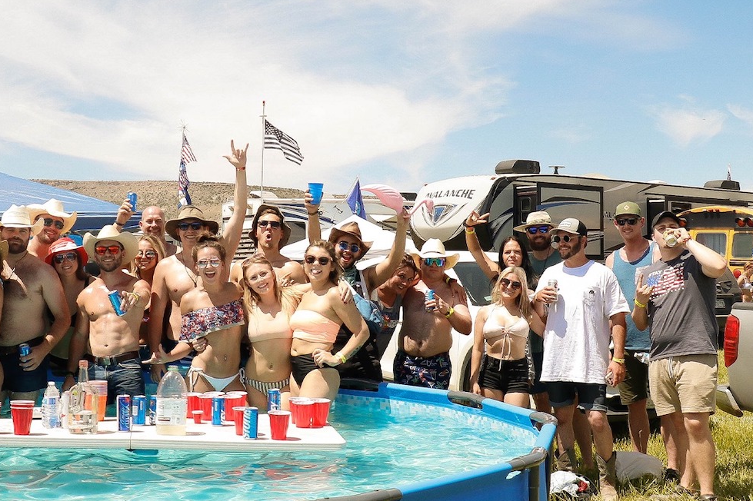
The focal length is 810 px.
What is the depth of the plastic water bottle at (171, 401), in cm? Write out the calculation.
Edges: (172, 366), (170, 435)
True size: about 37.8 cm
Size in the image = sqrt((172 - 170)^2 + (435 - 366)^2) = 69 px
Depth = focal length * true size / size in the image = 810 * 37.8 / 69 = 443.7 cm
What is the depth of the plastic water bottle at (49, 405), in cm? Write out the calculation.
Edges: (51, 381), (51, 429)
True size: about 26.8 cm
Size in the image = 429 - 381 = 48 px
Depth = focal length * true size / size in the image = 810 * 26.8 / 48 = 452.2 cm
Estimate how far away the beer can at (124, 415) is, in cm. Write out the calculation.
Edges: (124, 394), (124, 432)
True size: about 21.2 cm
Size in the image = 432 - 394 = 38 px
Depth = focal length * true size / size in the image = 810 * 21.2 / 38 = 451.9 cm
